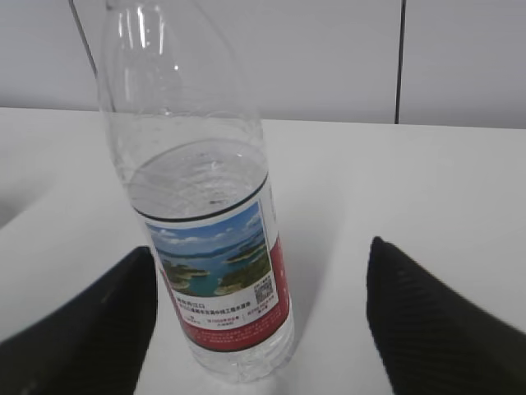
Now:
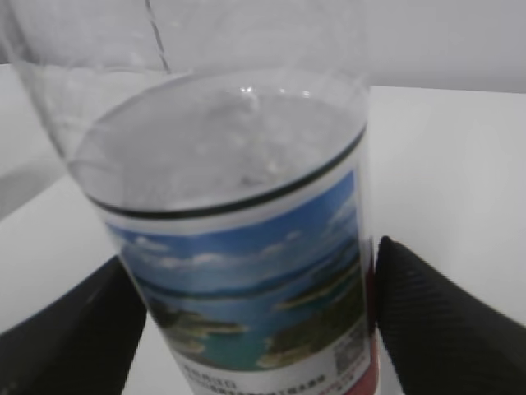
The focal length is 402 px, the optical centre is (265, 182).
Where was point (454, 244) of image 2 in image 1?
[325, 234]
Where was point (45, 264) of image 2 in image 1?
[44, 275]
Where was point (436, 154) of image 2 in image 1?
[319, 177]
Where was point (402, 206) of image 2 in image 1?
[296, 213]
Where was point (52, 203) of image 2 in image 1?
[34, 231]
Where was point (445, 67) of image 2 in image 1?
[328, 112]
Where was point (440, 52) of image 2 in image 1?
[324, 102]
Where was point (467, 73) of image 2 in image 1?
[343, 116]
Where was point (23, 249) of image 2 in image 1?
[20, 267]
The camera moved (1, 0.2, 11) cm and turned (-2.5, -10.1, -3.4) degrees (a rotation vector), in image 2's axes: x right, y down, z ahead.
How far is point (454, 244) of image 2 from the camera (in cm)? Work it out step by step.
Same point in image 1: (325, 234)
Lens distortion: small
Without the rotation = (325, 234) rotated by (2.5, 10.1, 3.4) degrees = (397, 224)
Parallax in x = 397 − 454 = -57 px
Pixels from centre = 397 − 265 = 132 px
Depth = (focal length × move right − pixels from centre × move ahead) / parallax = (402 × 1 − 132 × 11) / (-57) = (402 − 1452) / (-57) = -1050 / (-57) = 18.4 cm
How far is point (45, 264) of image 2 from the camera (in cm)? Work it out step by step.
Same point in image 1: (44, 275)
Lens distortion: small
Without the rotation = (44, 275) rotated by (2.5, 10.1, 3.4) degrees = (126, 240)
Parallax in x = 126 − 45 = 81 px
Pixels from centre = 126 − 265 = -139 px
Depth = (focal length × move right − pixels from centre × move ahead) / parallax = (402 × 1 − (-139) × 11) / 81 = (402 − (-1529)) / 81 = 1931 / 81 = 23.8 cm
